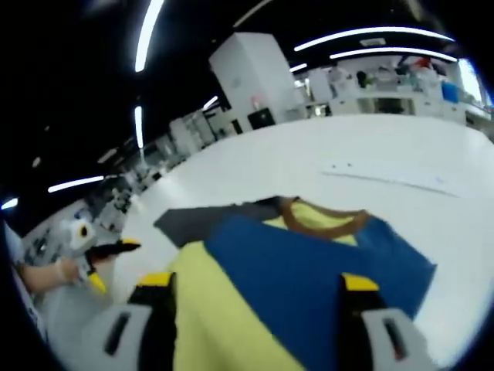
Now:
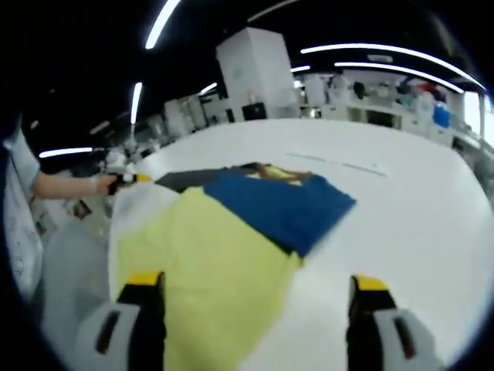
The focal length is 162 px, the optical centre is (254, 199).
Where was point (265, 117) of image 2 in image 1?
[273, 122]
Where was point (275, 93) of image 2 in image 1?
[279, 96]
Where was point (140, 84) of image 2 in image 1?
[139, 108]
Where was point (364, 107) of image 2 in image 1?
[372, 96]
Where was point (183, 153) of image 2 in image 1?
[187, 179]
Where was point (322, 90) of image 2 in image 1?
[327, 85]
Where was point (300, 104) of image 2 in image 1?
[306, 103]
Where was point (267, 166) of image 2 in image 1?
[294, 202]
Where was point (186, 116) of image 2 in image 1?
[193, 133]
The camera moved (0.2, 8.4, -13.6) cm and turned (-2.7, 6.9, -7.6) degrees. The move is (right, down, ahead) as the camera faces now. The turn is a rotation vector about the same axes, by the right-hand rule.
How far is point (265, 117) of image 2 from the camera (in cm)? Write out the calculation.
In image 1: (273, 122)
Lens distortion: too large to triangulate
Depth by eye ≈ 255.2 cm
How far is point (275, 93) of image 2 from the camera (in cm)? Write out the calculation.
In image 1: (279, 96)
Lens distortion: too large to triangulate
Depth by eye ≈ 246.4 cm
